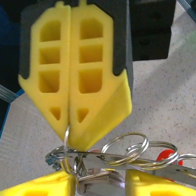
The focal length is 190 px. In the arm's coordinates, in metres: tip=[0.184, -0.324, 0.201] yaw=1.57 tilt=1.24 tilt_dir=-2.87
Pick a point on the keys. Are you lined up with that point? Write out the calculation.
Keys: pixel (102, 188)
Going straight down, the gripper lands at: (104, 180)
Gap right in the image ≈ -0.007 m
Gap up in the image ≈ -0.001 m
Image right, in the arm's axes = (cos(yaw), sin(yaw)) = (cos(1.57), sin(1.57)) = (0.001, 1.000)
Image up, in the arm's axes = (-sin(yaw), cos(yaw)) = (-1.000, 0.001)
Move = gap right × image right + gap up × image up = -0.007 × (0.001, 1.000) + (-0.001) × (-1.000, 0.001) = (0.001, -0.007) m
Goal = tip + move = (0.184, -0.324) + (0.001, -0.007) = (0.185, -0.331) m
Length of the move = √(0.001² + (-0.007)²) = 0.007 m
Lined up (within 0.02 m)? 0.007 < 0.02, so yes
